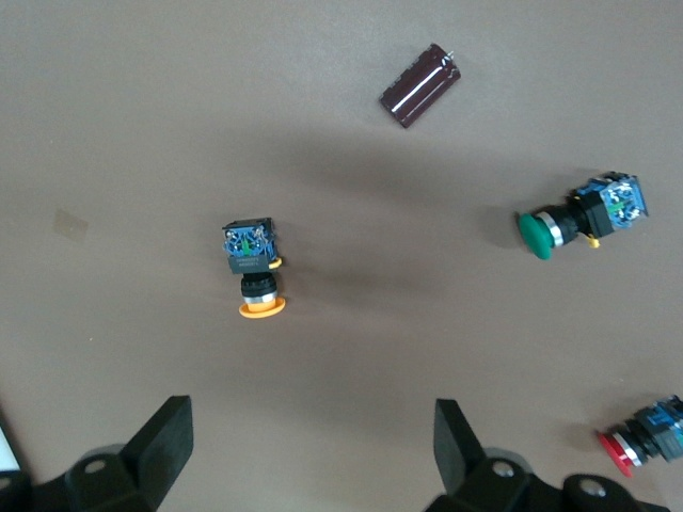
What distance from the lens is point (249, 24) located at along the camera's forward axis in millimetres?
297

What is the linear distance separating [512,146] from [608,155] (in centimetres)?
7.1

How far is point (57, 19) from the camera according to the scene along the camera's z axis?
30.8 cm

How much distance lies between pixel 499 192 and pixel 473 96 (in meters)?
0.075

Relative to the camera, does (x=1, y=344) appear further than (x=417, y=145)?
Yes

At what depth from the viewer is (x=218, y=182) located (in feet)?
1.114

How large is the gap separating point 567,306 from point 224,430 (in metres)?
0.353

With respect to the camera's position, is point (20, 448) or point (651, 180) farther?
point (20, 448)

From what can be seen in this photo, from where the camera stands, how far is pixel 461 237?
0.336 m

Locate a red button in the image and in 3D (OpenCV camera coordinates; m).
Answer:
(646, 440), at (0.267, 0.161, 0.362)

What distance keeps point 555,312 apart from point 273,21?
321 mm

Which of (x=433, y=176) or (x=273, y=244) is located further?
(x=273, y=244)

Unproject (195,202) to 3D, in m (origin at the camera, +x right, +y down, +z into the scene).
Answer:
(-0.125, -0.047, 0.347)

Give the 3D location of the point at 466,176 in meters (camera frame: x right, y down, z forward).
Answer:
(0.095, -0.063, 0.319)

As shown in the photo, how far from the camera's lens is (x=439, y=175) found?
321mm

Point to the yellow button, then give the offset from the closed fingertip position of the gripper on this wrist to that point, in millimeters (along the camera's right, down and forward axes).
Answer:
(254,272), offset (-61, -48, 169)

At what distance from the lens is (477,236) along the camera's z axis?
334 millimetres

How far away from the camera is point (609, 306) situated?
1.128 feet

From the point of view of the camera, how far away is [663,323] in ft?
1.131
